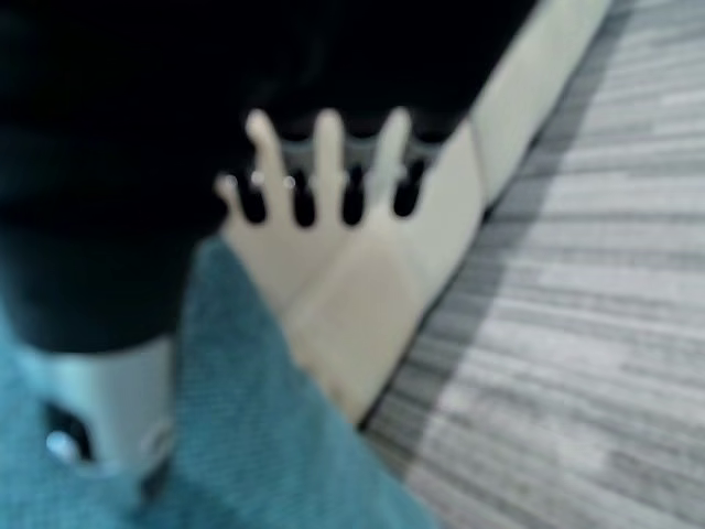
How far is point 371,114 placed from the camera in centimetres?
7.8

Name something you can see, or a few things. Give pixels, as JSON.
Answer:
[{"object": "cream sofa", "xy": [364, 287]}]

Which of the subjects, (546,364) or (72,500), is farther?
(546,364)

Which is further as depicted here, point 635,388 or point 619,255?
point 619,255

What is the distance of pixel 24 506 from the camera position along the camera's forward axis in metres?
0.10

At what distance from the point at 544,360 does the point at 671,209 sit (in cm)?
30.2

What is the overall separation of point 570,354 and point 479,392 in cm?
11.7

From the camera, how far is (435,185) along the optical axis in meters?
0.43

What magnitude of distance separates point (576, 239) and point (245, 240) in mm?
510

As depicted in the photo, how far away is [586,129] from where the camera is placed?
712 mm

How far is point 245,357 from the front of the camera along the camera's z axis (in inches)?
5.81

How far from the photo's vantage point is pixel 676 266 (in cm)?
43.7

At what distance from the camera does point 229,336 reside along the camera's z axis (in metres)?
0.15

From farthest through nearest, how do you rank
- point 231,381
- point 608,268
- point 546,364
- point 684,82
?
point 684,82 > point 608,268 > point 546,364 > point 231,381

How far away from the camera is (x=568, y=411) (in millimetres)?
386

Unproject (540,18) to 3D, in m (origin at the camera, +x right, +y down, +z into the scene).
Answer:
(0.333, -0.429, 0.565)

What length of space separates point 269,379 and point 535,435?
0.36 meters

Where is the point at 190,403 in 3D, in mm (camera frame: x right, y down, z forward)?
(-53, 45, 128)
